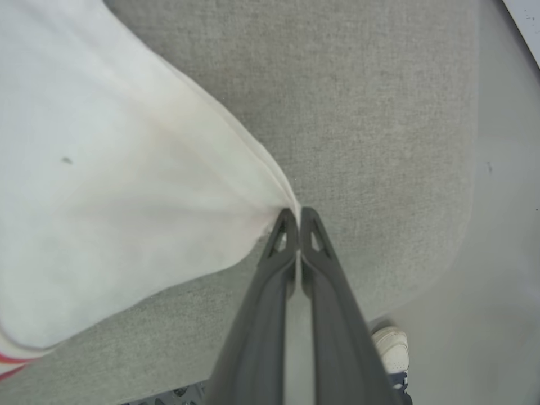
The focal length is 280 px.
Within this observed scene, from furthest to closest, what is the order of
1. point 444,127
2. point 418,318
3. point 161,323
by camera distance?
point 418,318 → point 444,127 → point 161,323

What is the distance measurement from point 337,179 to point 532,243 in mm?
576

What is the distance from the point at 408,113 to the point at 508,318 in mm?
580

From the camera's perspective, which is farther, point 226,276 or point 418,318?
point 418,318

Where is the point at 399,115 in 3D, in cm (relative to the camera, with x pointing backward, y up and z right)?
(-15.0, 5.0, 7.4)

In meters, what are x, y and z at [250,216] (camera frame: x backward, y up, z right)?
(-0.129, -0.006, -0.009)

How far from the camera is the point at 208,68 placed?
11.5 centimetres

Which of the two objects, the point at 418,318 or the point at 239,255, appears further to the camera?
the point at 418,318

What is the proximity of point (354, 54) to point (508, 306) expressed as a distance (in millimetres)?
610

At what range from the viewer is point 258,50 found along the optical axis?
0.395ft

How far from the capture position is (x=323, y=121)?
0.444ft

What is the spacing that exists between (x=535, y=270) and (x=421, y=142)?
22.40 inches

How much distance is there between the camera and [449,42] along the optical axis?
0.521 feet

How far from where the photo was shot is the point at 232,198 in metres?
0.125

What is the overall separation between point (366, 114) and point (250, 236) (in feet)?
0.292

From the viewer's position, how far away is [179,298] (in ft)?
0.437

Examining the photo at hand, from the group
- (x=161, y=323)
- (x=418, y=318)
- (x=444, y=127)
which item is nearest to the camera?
(x=161, y=323)

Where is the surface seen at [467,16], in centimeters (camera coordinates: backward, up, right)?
(-16.3, 12.3, 12.9)

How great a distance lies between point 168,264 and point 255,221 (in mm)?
43

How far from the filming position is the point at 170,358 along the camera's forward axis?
13.8cm

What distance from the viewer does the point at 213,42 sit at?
114 millimetres

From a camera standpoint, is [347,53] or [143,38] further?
[347,53]

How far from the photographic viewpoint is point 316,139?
0.136m
